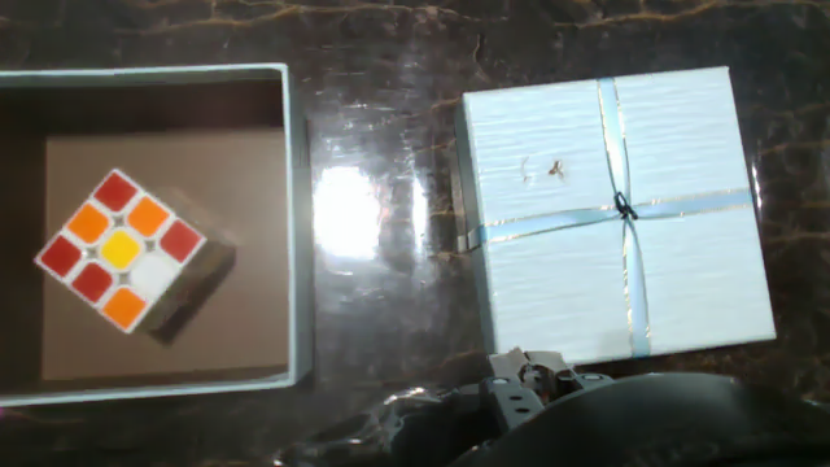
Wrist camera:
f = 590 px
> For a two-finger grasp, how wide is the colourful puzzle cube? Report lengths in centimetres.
6.9
